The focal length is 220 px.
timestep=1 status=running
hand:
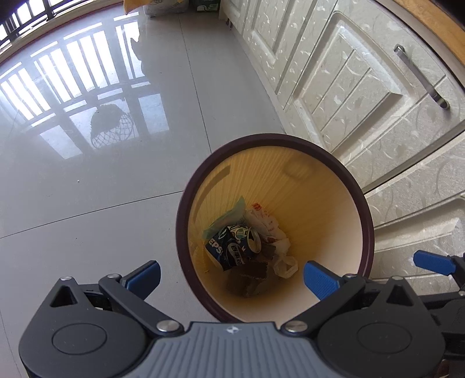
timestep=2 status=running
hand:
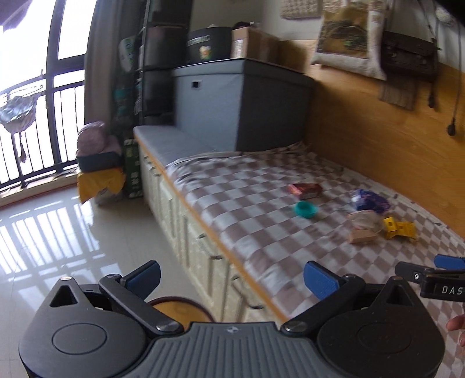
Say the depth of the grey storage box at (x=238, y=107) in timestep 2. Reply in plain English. That's 64.4cm.
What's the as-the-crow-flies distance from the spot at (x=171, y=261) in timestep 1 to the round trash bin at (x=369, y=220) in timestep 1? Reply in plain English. approx 38.2cm
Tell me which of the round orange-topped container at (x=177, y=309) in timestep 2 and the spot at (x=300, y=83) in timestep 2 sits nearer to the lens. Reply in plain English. The closer one is the round orange-topped container at (x=177, y=309) in timestep 2.
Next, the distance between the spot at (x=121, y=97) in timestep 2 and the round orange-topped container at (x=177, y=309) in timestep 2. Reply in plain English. About 156.1cm.
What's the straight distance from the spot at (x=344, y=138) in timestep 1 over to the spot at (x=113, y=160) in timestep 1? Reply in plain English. The distance is about 53.1cm.
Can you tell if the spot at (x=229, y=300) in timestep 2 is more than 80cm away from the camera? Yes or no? no
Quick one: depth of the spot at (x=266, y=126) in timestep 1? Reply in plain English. Somewhere near 57.3cm.
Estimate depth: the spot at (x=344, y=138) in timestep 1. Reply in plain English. I'd estimate 33.1cm.
